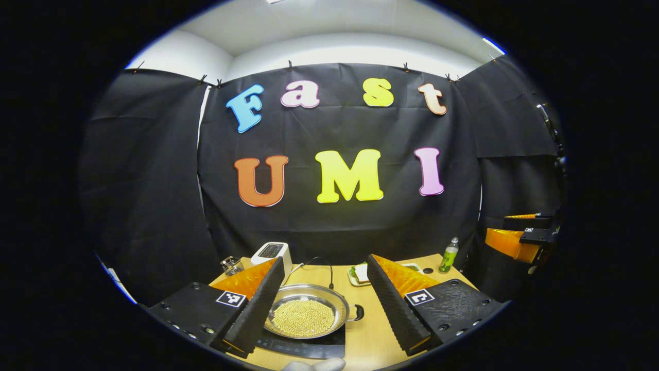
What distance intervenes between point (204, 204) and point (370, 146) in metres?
1.03

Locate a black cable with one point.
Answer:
[331, 284]

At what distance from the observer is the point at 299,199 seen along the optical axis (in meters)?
0.80

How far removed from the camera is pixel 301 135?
0.79m

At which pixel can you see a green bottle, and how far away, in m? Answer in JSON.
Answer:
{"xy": [449, 255], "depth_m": 0.470}

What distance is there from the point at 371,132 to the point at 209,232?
113.5cm

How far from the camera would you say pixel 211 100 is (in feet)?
2.53

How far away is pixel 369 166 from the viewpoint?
0.79 meters

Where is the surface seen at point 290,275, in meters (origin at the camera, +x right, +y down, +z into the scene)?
(-0.168, 0.450, 0.637)

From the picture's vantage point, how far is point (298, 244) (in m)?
0.81

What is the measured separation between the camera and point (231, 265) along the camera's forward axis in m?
0.55

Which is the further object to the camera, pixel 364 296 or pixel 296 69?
pixel 296 69

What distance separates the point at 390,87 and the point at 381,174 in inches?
24.11

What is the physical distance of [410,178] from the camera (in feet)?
2.53

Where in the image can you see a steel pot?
[304,312]

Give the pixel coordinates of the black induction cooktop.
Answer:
(314, 348)

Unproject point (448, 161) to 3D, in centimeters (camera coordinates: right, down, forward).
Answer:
(67.8, -17.6, 73.3)

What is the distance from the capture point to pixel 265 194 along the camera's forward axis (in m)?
0.80

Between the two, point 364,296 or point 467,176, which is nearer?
point 364,296

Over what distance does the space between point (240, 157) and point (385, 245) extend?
3.139 ft
